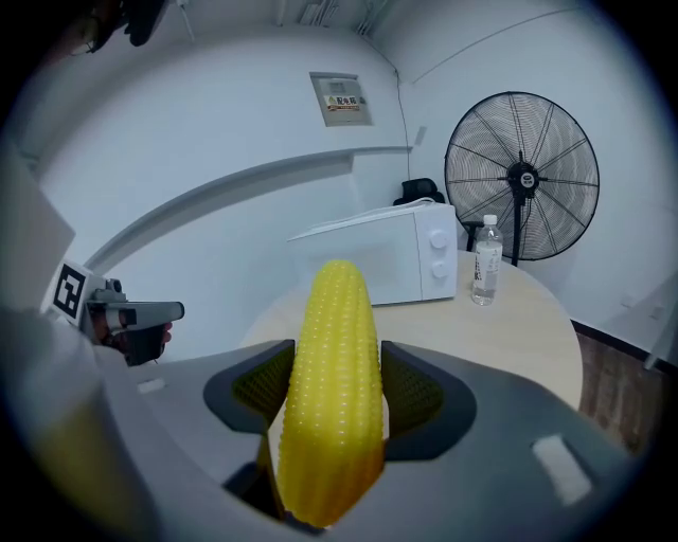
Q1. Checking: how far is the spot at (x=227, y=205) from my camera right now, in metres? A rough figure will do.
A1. Around 0.99 metres.

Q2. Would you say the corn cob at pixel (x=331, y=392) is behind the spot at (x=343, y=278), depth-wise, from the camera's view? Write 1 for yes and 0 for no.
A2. 0

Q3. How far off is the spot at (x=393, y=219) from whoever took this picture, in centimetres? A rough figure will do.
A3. Around 36 centimetres.

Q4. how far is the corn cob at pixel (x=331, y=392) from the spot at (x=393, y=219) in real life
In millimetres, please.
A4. Around 362 millimetres.

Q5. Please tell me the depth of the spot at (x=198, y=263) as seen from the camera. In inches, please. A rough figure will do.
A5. Around 39 inches.

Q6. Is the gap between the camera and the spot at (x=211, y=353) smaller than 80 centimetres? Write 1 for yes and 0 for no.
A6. 0

